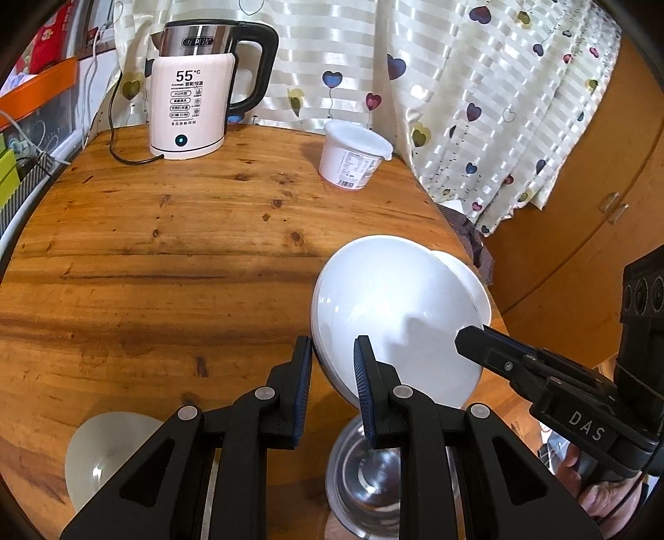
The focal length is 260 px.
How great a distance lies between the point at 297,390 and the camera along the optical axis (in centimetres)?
8.2

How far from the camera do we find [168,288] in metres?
0.22

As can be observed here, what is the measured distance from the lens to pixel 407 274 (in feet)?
0.55

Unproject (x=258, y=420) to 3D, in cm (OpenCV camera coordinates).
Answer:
(-2.1, 4.2, 6.6)

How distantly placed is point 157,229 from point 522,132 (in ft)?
3.25

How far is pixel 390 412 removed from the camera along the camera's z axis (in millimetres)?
72

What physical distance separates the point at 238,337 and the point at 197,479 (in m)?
0.18

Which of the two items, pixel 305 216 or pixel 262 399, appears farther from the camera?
pixel 305 216

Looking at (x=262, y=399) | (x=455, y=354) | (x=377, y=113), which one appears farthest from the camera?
(x=377, y=113)

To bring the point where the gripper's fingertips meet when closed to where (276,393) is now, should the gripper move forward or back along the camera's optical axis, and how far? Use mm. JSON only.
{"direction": "back", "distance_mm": 52}

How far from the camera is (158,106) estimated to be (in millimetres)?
254

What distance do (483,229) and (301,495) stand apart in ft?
3.48

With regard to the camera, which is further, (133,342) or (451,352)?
(133,342)

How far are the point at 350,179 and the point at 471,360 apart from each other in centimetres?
34.0

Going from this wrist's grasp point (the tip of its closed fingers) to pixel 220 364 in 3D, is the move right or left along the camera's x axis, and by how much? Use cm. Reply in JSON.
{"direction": "left", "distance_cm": 9.4}

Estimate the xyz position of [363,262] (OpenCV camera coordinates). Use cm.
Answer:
(2.0, -1.0, 15.3)

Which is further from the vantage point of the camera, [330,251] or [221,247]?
[330,251]

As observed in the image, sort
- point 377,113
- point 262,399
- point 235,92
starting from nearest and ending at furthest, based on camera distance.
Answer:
point 262,399 < point 235,92 < point 377,113

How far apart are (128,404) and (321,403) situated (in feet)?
0.57

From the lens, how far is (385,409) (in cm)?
7.2

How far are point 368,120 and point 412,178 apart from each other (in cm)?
20.2

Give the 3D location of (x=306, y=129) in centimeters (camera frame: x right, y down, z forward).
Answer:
(-5.7, -35.5, 53.2)

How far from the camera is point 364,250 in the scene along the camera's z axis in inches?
5.93

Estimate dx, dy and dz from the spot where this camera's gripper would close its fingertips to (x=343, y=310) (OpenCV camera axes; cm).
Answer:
(0.8, -1.6, 1.9)

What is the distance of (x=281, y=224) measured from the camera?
316 millimetres

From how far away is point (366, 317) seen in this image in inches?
6.35

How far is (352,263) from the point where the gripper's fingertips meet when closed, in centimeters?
4.9
